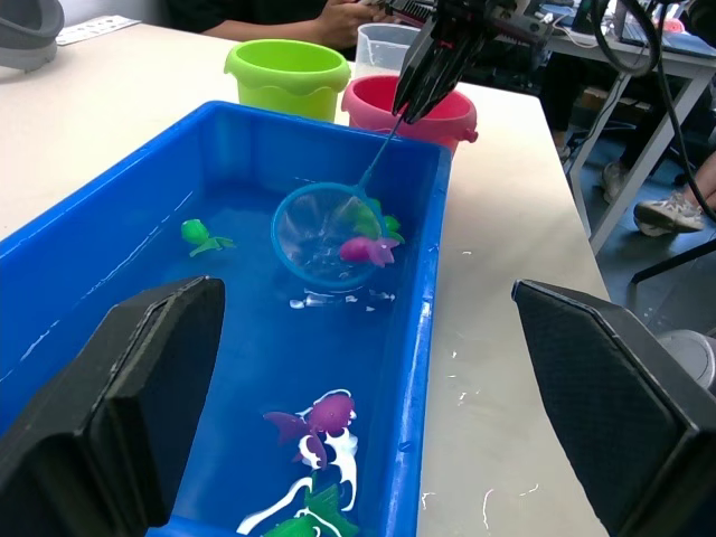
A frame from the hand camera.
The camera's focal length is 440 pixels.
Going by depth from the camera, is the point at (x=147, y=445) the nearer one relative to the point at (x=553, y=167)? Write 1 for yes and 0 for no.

1

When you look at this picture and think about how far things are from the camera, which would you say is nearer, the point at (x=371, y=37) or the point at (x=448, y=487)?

Pretty sure it's the point at (x=448, y=487).

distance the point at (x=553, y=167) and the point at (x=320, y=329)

Just about 15.9 inches.

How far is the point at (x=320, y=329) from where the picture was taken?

It's 10.1 inches away.

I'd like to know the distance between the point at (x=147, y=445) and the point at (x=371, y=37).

Around 20.9 inches.

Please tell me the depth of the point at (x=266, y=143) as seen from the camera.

Close to 13.5 inches.

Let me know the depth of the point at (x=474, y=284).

I'd estimate 12.8 inches.

